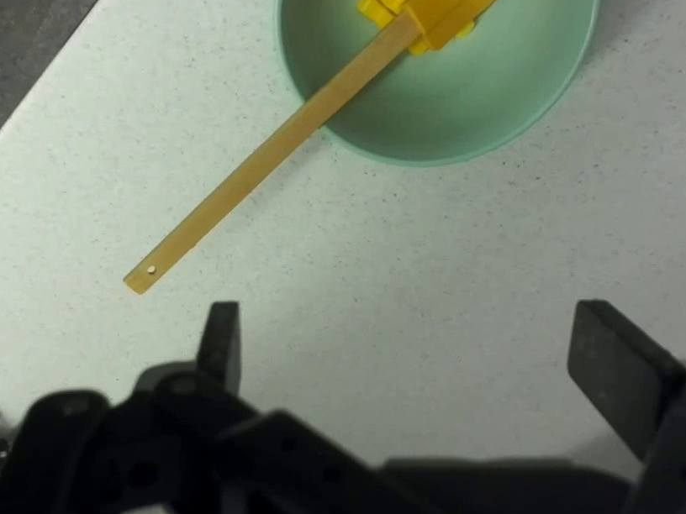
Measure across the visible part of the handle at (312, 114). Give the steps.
True size ≈ 22.3 cm
Endpoints: (129, 285), (414, 20)
Size in the image = √((414 - 129)² + (285 - 20)²) = 389 px
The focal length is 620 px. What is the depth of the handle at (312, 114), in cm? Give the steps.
Distance = focal length × true size / size in the image = 620 × 22.3 / 389 = 35.5 cm
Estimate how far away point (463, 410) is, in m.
0.593
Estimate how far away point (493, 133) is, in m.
0.373
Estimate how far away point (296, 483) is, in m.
0.084
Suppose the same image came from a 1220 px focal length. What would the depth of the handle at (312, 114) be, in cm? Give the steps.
Distance = focal length × true size / size in the image = 1220 × 22.3 / 389 = 69.9 cm
